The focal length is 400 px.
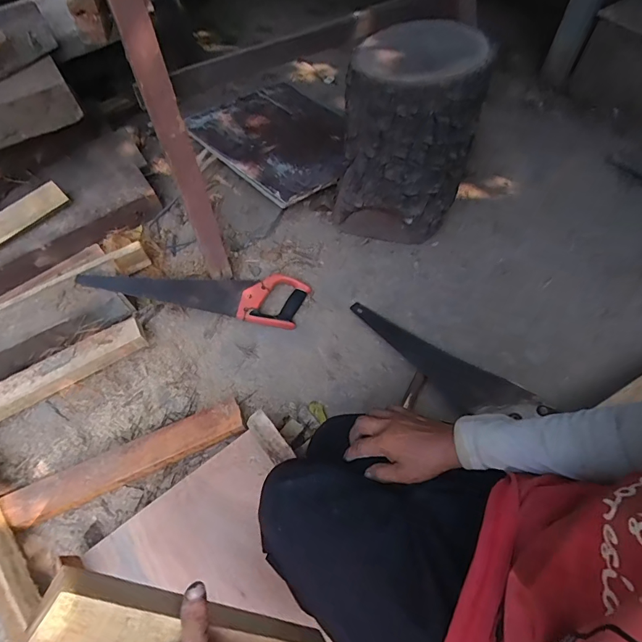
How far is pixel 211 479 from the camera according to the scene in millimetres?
692

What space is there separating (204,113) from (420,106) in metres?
0.775

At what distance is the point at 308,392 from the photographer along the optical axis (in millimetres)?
821

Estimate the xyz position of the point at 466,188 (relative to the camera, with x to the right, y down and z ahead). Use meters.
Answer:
(0.382, -0.346, 1.047)

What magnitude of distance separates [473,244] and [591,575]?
2.615ft

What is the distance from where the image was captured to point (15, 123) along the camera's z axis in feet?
2.584

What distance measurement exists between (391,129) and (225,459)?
68.4 centimetres

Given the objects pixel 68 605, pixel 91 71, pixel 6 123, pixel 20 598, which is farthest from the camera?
pixel 91 71

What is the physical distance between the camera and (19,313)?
0.858m

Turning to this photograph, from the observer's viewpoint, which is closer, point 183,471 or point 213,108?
point 183,471

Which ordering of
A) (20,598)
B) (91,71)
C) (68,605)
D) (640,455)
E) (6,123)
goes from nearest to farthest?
(68,605), (640,455), (20,598), (6,123), (91,71)

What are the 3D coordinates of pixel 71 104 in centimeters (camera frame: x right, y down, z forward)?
(-51.9, -45.0, 83.7)

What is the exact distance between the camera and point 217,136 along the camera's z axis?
1.178 m

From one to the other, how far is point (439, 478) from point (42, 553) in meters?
0.709

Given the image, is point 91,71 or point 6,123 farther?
point 91,71

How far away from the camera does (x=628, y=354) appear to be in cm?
76.5

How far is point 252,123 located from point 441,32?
62.7 cm

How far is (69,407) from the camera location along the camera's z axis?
83.2 centimetres

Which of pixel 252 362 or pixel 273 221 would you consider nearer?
pixel 252 362

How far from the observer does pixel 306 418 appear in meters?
0.782

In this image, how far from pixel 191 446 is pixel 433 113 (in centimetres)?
74.2

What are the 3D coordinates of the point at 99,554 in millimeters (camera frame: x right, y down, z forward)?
(-367, 386, 654)

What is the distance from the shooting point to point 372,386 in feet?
2.715
